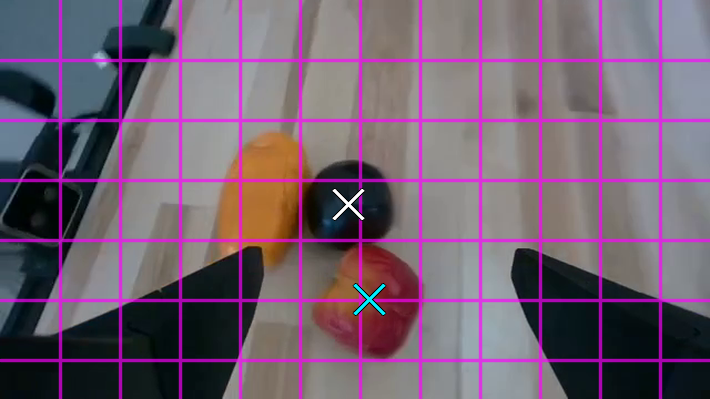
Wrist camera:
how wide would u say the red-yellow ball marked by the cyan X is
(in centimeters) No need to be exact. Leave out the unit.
5
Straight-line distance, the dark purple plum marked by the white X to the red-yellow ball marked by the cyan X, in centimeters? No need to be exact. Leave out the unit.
6
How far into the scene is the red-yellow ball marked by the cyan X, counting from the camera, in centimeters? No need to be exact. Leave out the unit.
19
